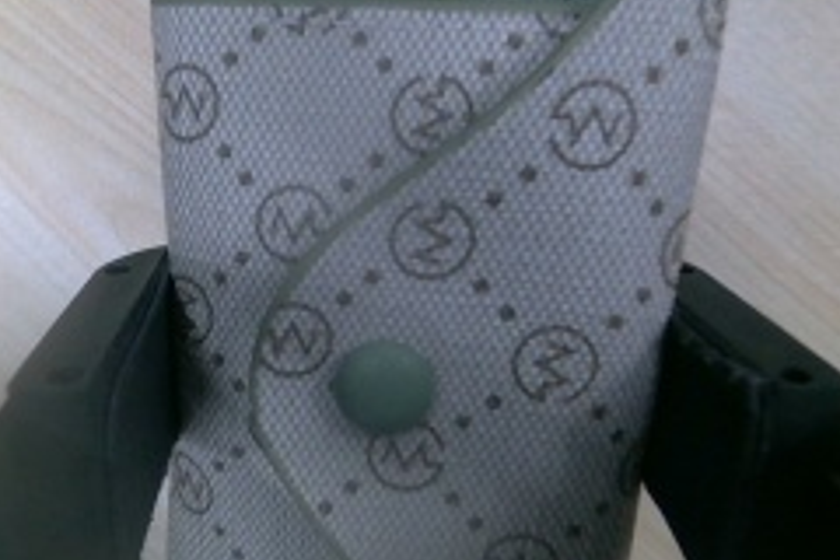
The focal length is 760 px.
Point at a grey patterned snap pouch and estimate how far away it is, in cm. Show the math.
Position in the image: (432, 124)
Endpoints: (176, 285), (673, 285)
Size in pixels = 673 - 176 = 497 px
Actual size ≈ 5.1 cm
Depth = focal length × actual size / size in pixels = 760 × 5.1 / 497 = 7.8 cm
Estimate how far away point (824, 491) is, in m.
0.067
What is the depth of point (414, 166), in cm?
7.1
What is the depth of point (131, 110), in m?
0.155
